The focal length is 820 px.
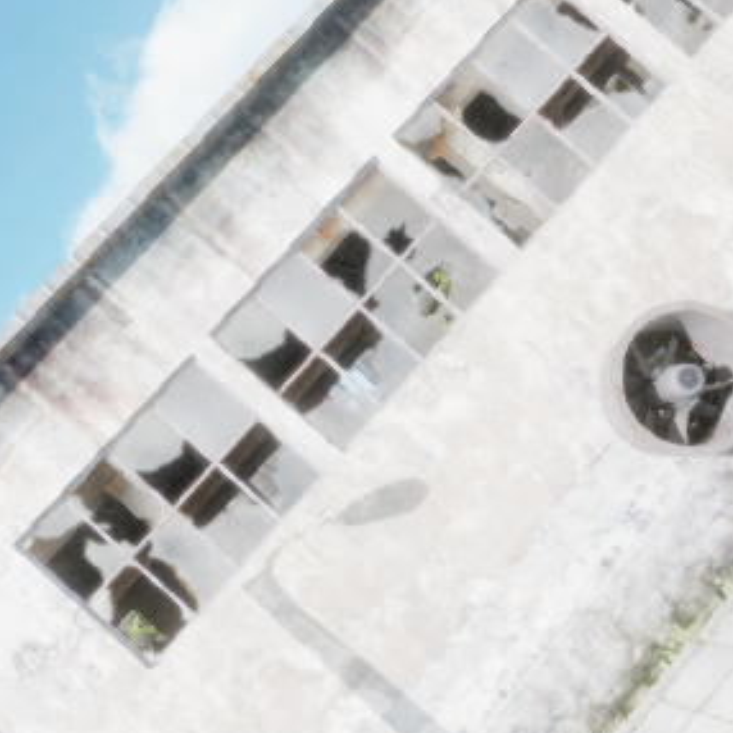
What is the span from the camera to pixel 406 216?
31.2 metres

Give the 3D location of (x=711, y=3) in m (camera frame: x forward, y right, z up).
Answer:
(49.03, 17.99, 18.58)

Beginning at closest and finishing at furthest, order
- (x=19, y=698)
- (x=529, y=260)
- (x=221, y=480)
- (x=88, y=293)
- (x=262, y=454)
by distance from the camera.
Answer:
(x=19, y=698), (x=88, y=293), (x=529, y=260), (x=221, y=480), (x=262, y=454)

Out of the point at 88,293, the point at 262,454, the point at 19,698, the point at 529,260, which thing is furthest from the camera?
the point at 262,454

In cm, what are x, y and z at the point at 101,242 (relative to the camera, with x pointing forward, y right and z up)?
(1176, -377, 168)

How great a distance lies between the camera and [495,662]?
11.3 m

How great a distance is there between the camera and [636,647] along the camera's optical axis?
11.6m

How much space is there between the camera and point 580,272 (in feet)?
42.5

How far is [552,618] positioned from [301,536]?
3794 mm

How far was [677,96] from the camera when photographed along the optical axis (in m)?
13.8

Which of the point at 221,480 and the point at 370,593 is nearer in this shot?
the point at 370,593

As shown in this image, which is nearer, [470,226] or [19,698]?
[19,698]

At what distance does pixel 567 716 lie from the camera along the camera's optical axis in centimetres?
1124

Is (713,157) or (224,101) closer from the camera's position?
(224,101)

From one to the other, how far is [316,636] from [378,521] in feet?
6.12

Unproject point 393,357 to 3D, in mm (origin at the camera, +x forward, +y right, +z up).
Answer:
(28302, 831, 129)

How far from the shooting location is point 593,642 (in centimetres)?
1155

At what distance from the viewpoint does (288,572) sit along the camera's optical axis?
11.3 meters

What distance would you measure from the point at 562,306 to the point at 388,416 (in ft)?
10.2

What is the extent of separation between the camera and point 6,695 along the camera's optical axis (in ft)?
34.1

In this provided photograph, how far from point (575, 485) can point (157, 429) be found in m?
7.21

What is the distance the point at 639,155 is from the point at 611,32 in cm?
210

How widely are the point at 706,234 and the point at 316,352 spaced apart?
6.16 meters
